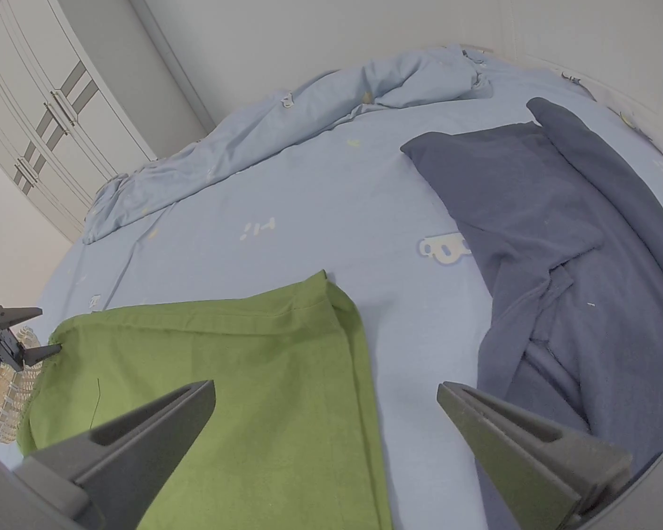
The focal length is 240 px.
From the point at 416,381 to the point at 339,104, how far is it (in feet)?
1.693

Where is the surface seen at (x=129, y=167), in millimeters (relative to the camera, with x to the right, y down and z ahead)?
(-1071, -523, 1002)

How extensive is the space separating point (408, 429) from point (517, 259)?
13.6cm

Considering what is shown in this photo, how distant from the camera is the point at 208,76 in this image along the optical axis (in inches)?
42.59

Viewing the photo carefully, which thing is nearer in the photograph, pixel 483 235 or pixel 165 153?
pixel 483 235

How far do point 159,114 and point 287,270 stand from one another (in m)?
1.368

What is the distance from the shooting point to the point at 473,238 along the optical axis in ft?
0.600

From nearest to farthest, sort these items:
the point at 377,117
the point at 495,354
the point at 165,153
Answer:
1. the point at 495,354
2. the point at 377,117
3. the point at 165,153

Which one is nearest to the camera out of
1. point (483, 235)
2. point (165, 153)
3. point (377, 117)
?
point (483, 235)

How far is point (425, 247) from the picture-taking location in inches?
8.17

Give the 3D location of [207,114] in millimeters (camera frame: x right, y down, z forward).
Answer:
(-762, -940, 1260)

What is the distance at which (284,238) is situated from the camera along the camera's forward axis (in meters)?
0.276

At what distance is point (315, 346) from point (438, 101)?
1.633 ft

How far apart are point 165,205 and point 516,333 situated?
0.682 m

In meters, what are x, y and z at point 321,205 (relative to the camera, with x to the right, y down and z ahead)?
(-0.012, -0.073, 0.296)

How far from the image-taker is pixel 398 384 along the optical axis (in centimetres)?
14.5

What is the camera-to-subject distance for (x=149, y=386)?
0.180m

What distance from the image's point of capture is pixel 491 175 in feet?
0.677

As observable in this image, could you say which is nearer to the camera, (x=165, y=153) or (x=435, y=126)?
(x=435, y=126)

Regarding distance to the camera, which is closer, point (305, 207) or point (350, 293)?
point (350, 293)

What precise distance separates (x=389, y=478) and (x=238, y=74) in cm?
163.4

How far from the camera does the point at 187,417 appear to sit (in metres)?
0.066

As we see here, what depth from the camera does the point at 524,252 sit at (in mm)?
150
